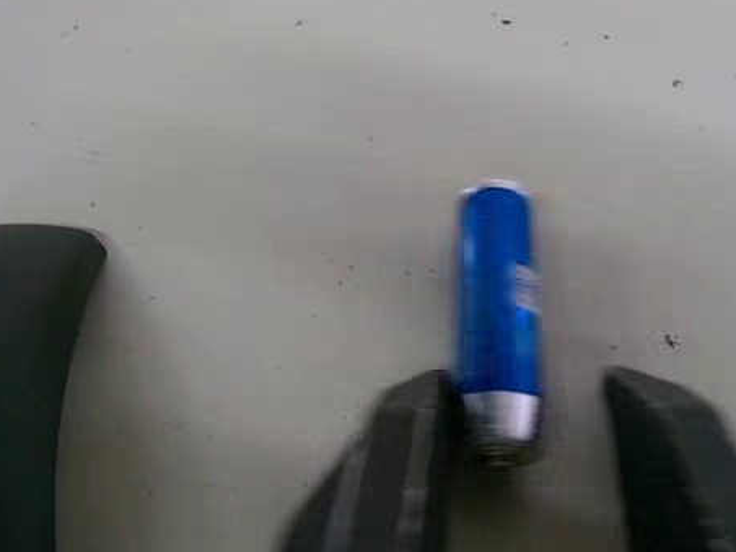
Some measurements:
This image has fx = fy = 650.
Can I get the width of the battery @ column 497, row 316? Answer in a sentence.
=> The breadth of the battery @ column 497, row 316 is about 0.5 inches.
